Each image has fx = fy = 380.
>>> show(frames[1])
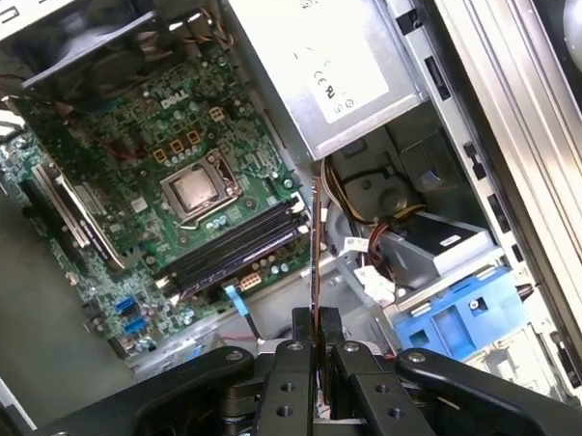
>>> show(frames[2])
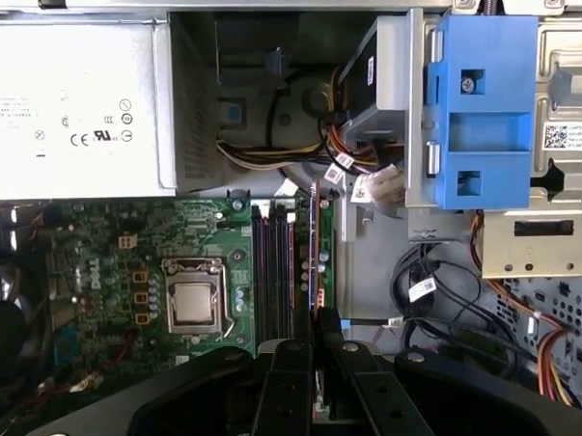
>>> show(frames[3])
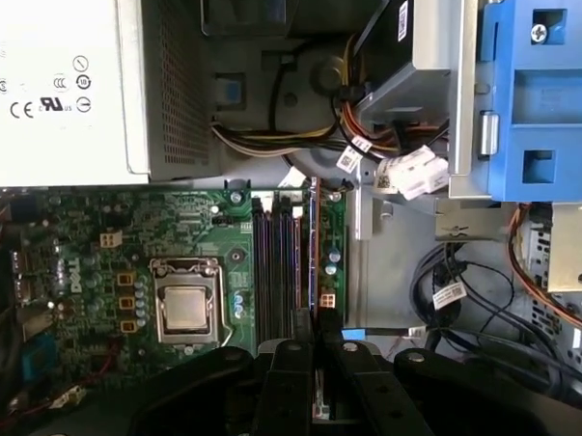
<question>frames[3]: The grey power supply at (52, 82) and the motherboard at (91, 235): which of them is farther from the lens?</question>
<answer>the motherboard</answer>
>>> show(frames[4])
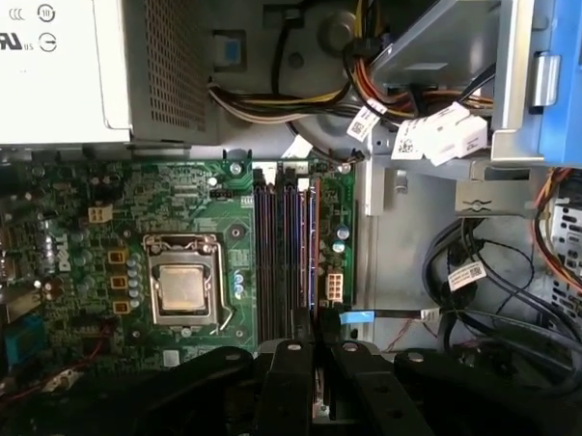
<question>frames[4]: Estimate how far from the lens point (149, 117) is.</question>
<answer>12.7 cm</answer>
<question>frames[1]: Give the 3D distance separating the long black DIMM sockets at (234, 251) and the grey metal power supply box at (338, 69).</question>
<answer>20.8 cm</answer>
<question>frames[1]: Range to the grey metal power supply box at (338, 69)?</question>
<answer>22.9 cm</answer>
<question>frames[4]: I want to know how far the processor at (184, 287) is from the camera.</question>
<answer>26.2 cm</answer>
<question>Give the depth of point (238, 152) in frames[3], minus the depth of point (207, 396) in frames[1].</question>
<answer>18.3 cm</answer>
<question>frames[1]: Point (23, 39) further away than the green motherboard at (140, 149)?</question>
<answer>no</answer>
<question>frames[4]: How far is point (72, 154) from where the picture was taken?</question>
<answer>25.5 cm</answer>
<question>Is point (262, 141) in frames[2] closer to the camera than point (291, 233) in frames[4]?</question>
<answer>no</answer>
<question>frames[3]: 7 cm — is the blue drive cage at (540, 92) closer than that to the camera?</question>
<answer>no</answer>
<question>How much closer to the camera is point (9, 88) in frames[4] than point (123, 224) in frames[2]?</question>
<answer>20.9 cm</answer>
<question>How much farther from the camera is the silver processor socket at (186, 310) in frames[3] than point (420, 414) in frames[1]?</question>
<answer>20.1 cm</answer>
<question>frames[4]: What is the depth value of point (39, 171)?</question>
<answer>25.1 cm</answer>
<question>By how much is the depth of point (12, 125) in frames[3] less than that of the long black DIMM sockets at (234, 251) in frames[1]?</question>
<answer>24.5 cm</answer>
